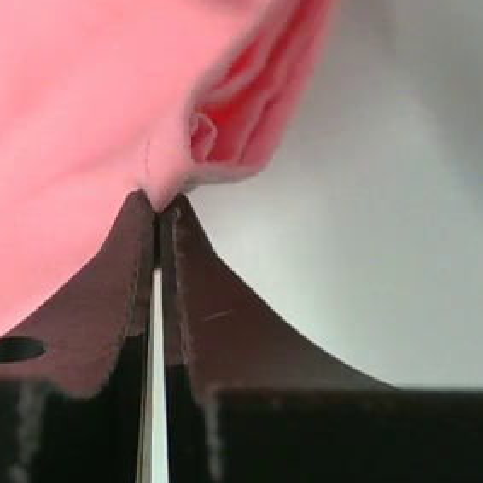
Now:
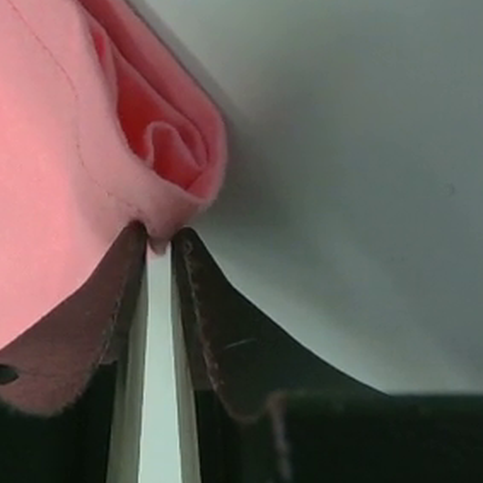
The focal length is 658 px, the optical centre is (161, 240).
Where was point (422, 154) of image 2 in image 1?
out of view
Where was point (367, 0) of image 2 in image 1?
out of view
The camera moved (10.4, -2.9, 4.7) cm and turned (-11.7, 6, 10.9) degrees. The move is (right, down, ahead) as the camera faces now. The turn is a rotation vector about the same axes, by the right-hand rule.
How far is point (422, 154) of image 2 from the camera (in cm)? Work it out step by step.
In image 1: out of view, so can't triangulate
Depth by eye ~ 12.8 cm
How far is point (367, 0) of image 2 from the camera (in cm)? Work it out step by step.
In image 1: out of view, so can't triangulate
Depth by eye ~ 12.3 cm
